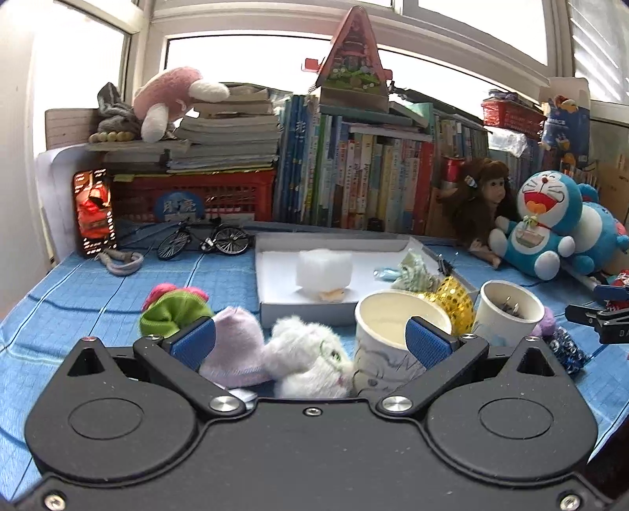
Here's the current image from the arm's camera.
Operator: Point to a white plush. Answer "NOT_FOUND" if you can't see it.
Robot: (307, 361)
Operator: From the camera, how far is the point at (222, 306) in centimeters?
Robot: 34.3
